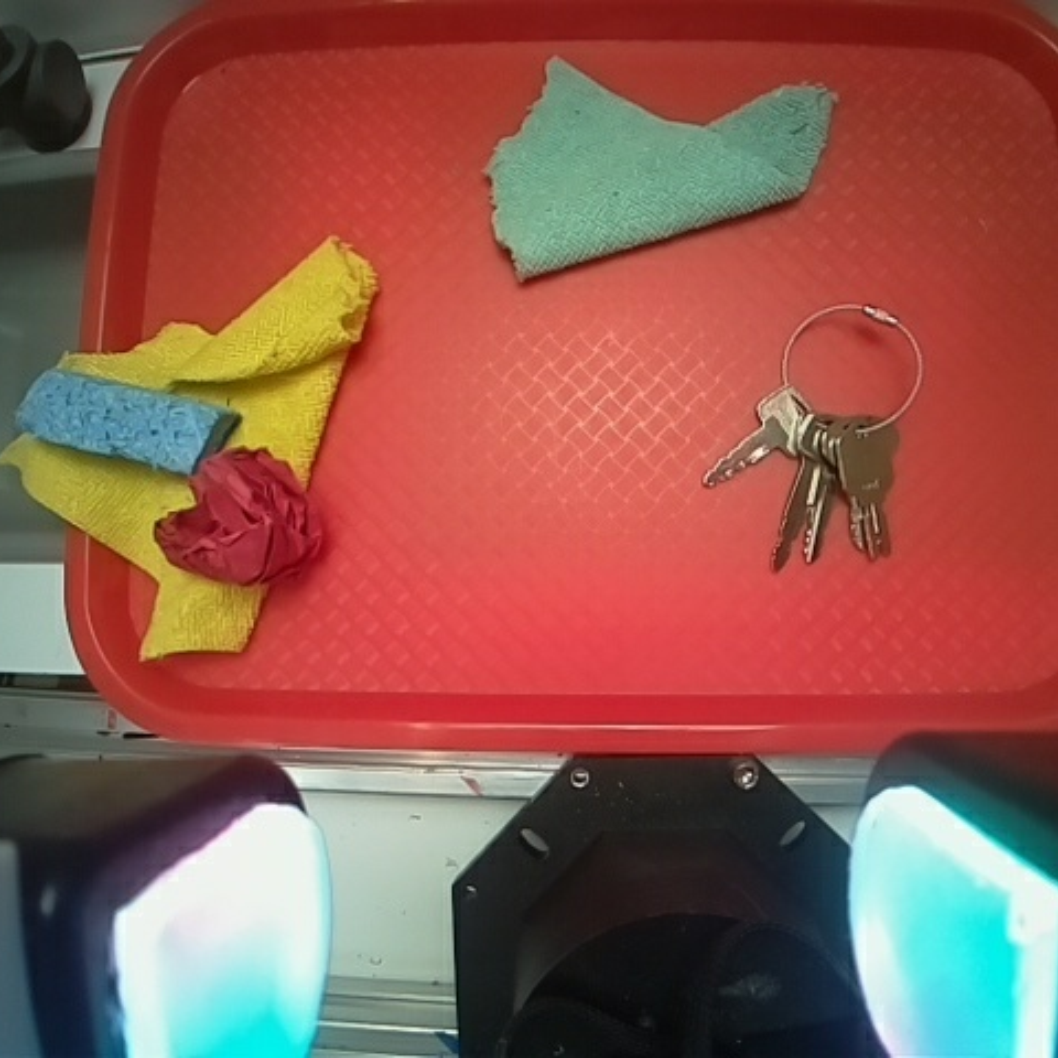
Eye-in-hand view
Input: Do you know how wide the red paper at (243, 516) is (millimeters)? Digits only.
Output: 44
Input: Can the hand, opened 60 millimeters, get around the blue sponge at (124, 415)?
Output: Yes
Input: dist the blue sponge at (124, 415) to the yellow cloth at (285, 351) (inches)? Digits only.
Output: 2.4
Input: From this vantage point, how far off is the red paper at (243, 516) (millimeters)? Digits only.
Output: 238
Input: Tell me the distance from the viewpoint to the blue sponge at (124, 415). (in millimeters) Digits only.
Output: 254
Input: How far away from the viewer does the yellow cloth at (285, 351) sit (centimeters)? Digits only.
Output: 26.0
